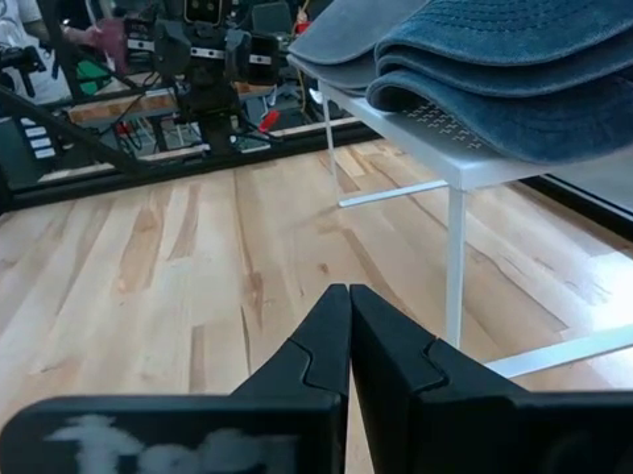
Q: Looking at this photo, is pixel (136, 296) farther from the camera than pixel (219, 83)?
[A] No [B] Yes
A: [A]
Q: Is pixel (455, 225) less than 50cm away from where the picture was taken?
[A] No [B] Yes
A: [B]
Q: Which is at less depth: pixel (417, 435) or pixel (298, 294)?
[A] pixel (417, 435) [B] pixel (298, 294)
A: [A]
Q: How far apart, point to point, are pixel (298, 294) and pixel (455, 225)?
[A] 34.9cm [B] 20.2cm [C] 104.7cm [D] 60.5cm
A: [B]
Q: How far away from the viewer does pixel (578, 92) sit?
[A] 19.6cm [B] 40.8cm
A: [A]
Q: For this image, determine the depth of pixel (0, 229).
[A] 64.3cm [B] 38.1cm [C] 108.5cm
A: [A]
